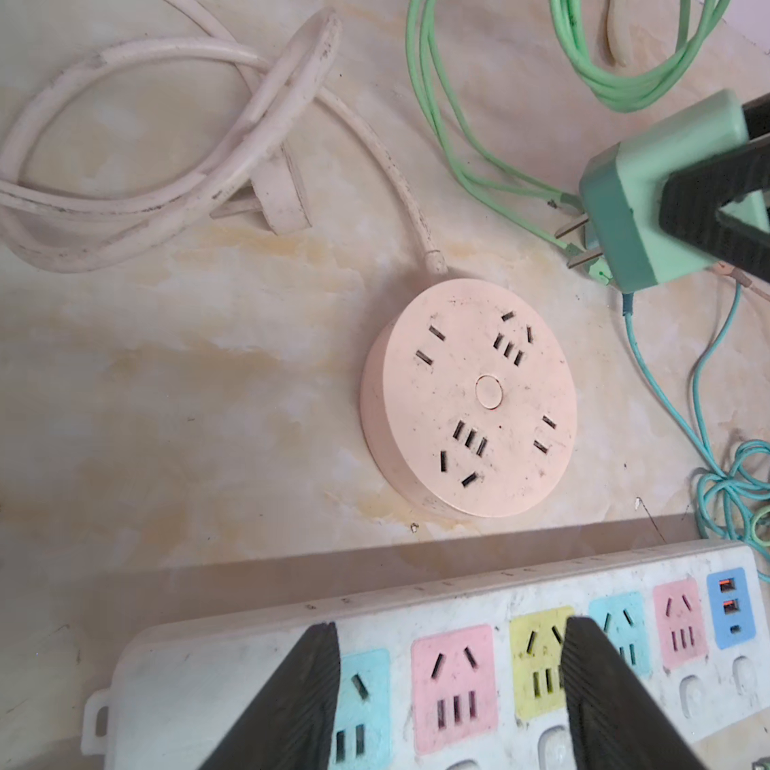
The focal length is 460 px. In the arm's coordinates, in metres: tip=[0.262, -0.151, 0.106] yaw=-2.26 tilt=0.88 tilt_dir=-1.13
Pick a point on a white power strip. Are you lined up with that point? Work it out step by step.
White power strip: at (452, 741)
Where the gripper would land if lowered straight down: (349, 609)
Gap right in the picture ≈ 0.040 m
Gap up in the picture ≈ -0.042 m
Picture right, in the arm's axes = (cos(yaw), sin(yaw)) = (cos(-2.26), sin(-2.26)) = (-0.636, -0.772)
Picture up, in the arm's axes = (-sin(yaw), cos(yaw)) = (0.772, -0.636)
Move = gap right × picture right + gap up × picture up = 0.040 × (-0.636, -0.772) + (-0.042) × (0.772, -0.636) = (-0.058, -0.004) m
New position = tip + move = (0.262, -0.151) + (-0.058, -0.004) = (0.204, -0.155) m
Distance to move = √((-0.058)² + (-0.004)²) = 0.058 m
Lined up (within 0.02 m)? 0.058 ≥ 0.02, so no
